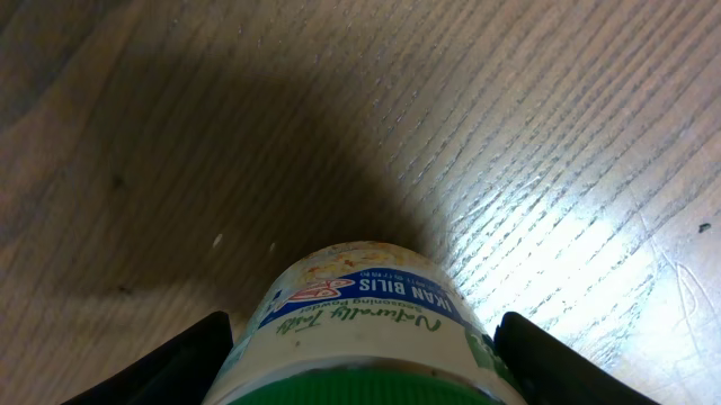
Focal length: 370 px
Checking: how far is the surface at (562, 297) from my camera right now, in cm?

12.2 centimetres

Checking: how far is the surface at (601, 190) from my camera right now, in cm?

11.3 centimetres

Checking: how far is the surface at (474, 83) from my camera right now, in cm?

10.5 centimetres

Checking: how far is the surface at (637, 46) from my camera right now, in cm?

10.3 centimetres

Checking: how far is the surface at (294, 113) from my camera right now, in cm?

10.8 centimetres

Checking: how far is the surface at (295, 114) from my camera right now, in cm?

10.8 centimetres

